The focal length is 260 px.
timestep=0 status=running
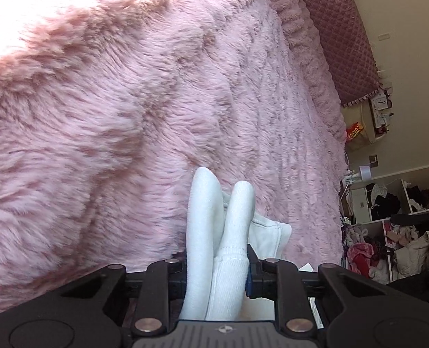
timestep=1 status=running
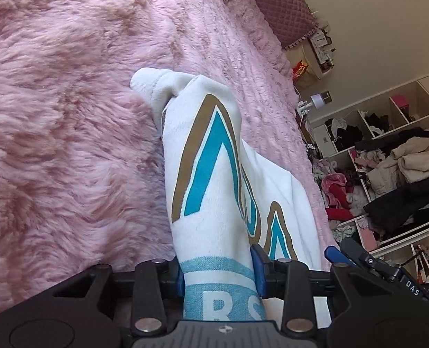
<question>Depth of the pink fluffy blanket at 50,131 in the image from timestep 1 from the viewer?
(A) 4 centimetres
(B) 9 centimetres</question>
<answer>(B)</answer>
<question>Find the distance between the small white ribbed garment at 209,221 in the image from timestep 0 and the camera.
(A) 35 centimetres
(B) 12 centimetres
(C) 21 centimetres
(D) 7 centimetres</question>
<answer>(B)</answer>
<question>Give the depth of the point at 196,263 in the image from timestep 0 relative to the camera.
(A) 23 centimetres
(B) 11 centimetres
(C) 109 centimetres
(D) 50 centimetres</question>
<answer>(B)</answer>
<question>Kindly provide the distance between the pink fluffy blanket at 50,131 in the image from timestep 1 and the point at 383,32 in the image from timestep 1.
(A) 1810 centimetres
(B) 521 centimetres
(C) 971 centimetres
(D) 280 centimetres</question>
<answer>(D)</answer>
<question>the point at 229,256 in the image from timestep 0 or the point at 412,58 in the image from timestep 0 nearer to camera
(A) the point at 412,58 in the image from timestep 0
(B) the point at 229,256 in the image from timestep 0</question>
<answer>(B)</answer>
